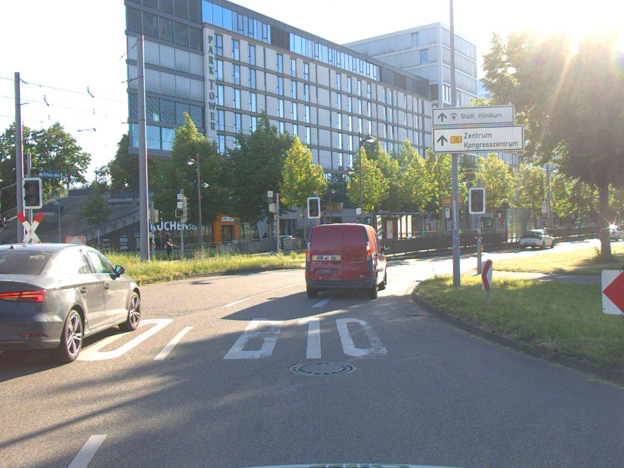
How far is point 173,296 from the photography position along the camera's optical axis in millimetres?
15942

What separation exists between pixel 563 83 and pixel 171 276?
50.8ft

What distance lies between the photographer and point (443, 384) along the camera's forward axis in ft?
21.6

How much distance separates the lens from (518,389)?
629cm

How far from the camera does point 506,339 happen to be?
886cm

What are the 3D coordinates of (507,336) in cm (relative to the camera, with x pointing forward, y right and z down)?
(883, 276, 138)

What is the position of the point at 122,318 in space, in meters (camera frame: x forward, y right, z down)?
(9.81, -2.92, 1.24)

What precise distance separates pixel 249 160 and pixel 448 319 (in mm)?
50844

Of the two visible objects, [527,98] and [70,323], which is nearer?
[70,323]

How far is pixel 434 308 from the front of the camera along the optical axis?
12270 mm

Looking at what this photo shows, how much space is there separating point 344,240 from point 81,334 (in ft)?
25.4

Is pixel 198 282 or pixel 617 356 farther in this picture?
pixel 198 282

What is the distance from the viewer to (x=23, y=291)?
6.83 meters

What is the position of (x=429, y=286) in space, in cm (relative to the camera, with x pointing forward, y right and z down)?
(1632, 306, 130)

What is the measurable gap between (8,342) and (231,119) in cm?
7309

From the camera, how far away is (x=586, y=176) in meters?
26.6

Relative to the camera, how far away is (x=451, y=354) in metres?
8.11

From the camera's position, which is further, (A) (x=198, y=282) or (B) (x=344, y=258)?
(A) (x=198, y=282)

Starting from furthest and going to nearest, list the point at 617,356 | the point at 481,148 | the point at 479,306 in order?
the point at 481,148, the point at 479,306, the point at 617,356

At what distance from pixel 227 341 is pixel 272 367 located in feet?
6.88

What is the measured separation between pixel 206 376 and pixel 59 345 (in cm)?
179

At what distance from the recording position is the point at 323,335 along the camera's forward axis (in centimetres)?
989

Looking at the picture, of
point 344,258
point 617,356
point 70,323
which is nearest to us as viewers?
point 617,356
